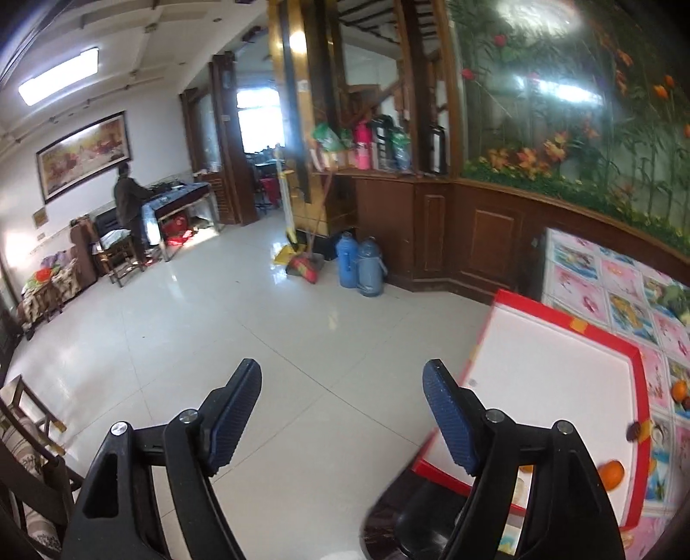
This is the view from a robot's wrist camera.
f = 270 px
What's the distance to the spot at pixel (x=172, y=117) from the camera position?
Around 3.16 m
Estimate the distance between the camera and the spot at pixel (x=241, y=289).
Around 2.01 m
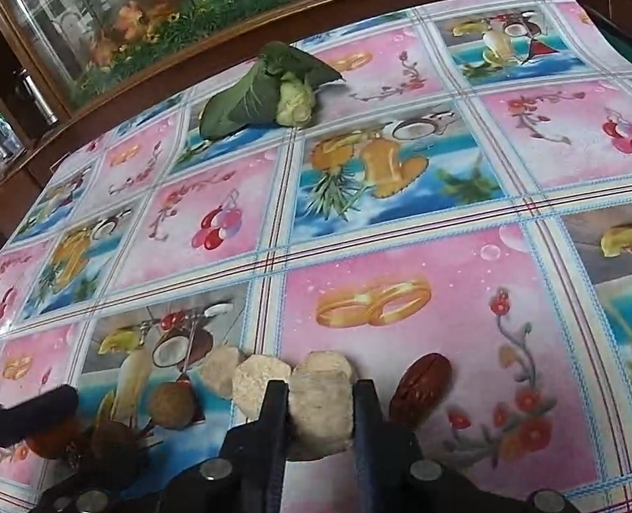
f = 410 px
What's the distance to the spot at pixel (x=378, y=224) from the camera position?
Around 0.22 m
Estimate the distance between the camera and the spot at pixel (x=498, y=181).
Around 0.21 m
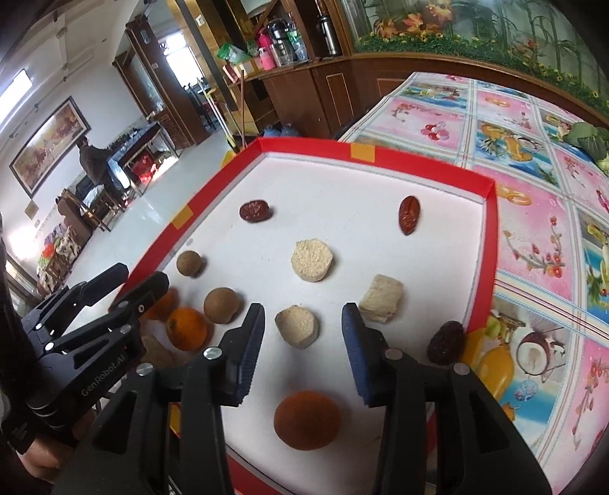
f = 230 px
What's the distance to the spot at pixel (x=263, y=192) from the camera position?
Around 0.23 m
Estimate the distance between the camera and the spot at pixel (x=179, y=313).
Around 0.14 m
